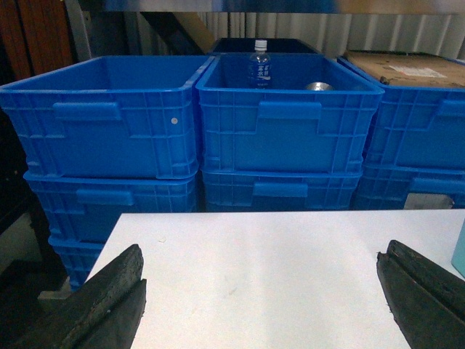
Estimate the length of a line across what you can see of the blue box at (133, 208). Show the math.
Physical size ≈ 29.7 cm
Edge pixels: (42, 207), (196, 210)
Size in pixels = √((196 - 42)² + (210 - 207)²) = 154 px
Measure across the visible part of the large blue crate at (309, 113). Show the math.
Physical size ≈ 29.2 cm
Edge pixels: (203, 111), (372, 115)
Size in pixels = √((372 - 203)² + (115 - 111)²) = 169 px
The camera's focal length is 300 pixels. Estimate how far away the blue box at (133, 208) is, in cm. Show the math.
Depth = focal length · physical size / size in pixels = 300 · 29.7 / 154 = 57.9 cm
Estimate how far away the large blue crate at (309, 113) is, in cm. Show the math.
Depth = focal length · physical size / size in pixels = 300 · 29.2 / 169 = 51.8 cm
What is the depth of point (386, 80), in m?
0.546
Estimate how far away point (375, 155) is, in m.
0.583
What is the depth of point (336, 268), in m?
0.427
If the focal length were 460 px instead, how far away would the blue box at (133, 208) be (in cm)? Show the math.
Depth = focal length · physical size / size in pixels = 460 · 29.7 / 154 = 88.7 cm
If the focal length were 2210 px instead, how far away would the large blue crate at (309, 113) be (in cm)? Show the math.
Depth = focal length · physical size / size in pixels = 2210 · 29.2 / 169 = 381.8 cm
